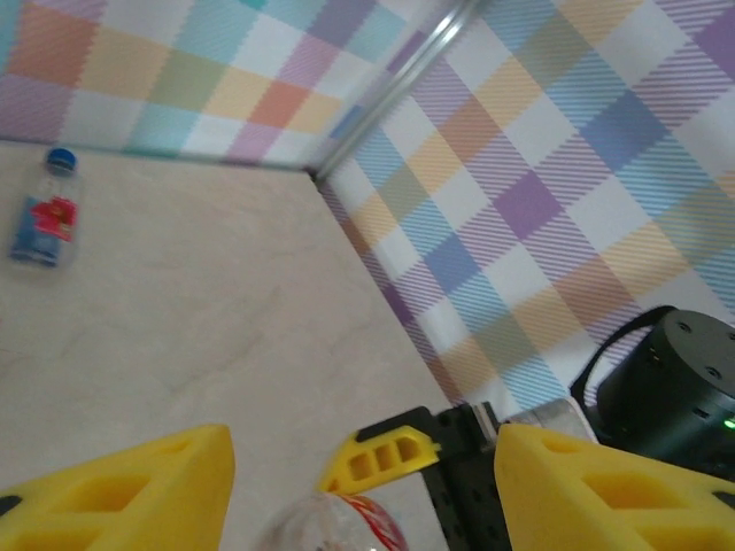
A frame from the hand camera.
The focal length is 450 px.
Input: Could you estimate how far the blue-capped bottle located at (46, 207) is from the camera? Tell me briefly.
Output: 445mm or so.
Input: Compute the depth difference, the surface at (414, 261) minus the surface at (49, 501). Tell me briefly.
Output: 845mm farther.
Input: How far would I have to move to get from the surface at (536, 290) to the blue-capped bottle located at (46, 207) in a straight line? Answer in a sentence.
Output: They're about 706mm apart.
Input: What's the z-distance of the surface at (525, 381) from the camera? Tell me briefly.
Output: Estimated at 802mm.
